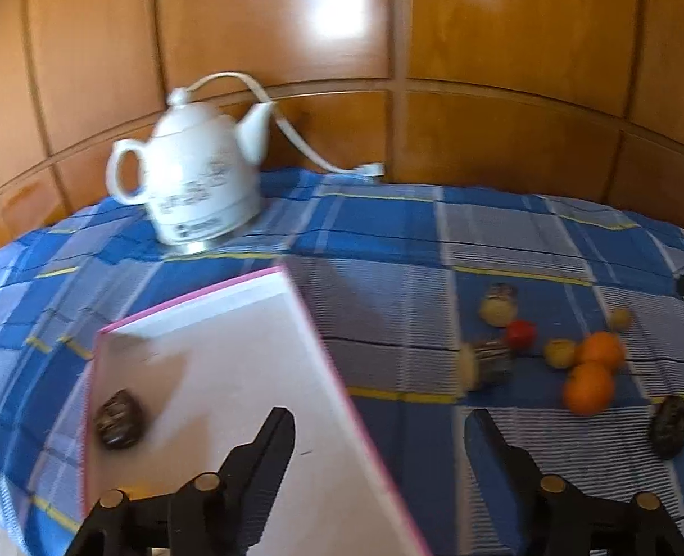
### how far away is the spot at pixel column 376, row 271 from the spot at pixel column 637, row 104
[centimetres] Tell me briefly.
Looks like 52.6 centimetres.

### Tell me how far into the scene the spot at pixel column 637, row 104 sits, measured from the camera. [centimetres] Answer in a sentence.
I'd say 35.3 centimetres.

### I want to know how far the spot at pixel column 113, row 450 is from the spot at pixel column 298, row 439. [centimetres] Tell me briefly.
Just about 14.6 centimetres.

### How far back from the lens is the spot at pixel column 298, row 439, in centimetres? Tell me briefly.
Close to 19.8 centimetres.

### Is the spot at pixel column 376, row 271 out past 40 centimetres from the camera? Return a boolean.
False

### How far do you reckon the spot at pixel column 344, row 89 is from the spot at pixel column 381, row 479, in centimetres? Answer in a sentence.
My estimate is 49.4 centimetres.

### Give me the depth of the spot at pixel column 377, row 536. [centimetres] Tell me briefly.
14.6 centimetres from the camera.

